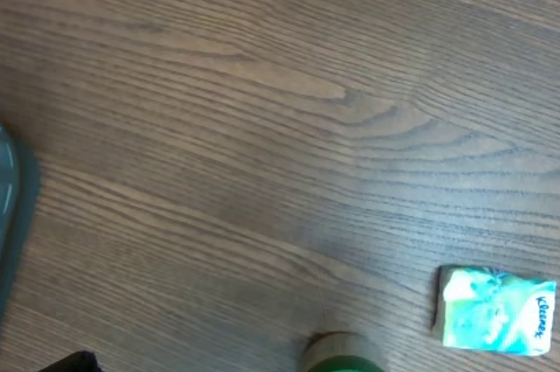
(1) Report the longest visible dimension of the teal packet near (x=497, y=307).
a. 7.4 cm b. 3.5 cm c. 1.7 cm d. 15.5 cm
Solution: a.
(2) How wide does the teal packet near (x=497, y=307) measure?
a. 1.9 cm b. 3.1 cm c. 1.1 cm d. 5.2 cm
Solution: d.
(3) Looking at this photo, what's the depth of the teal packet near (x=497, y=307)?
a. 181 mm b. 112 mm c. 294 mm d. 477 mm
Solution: c.
